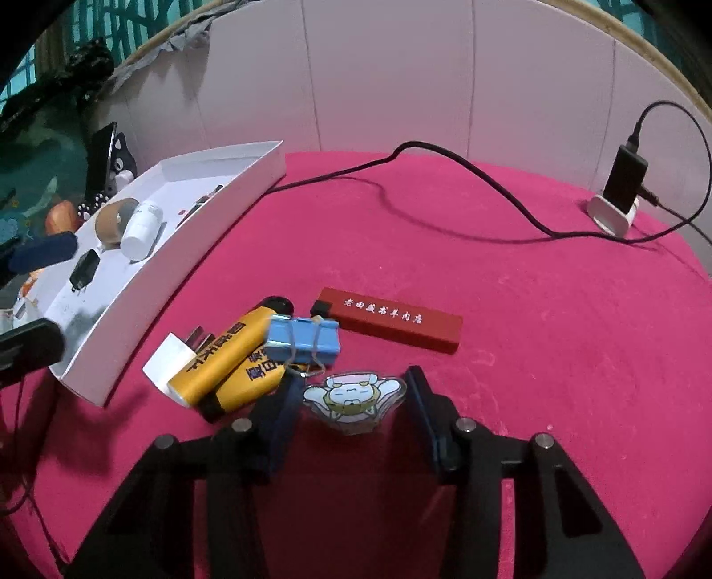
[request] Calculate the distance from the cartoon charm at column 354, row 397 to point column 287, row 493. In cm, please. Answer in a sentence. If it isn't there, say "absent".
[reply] The estimated distance from point column 287, row 493 to the cartoon charm at column 354, row 397 is 5.5 centimetres.
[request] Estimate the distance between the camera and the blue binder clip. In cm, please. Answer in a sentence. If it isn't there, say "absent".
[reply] In camera coordinates, the blue binder clip has a depth of 12.2 centimetres.
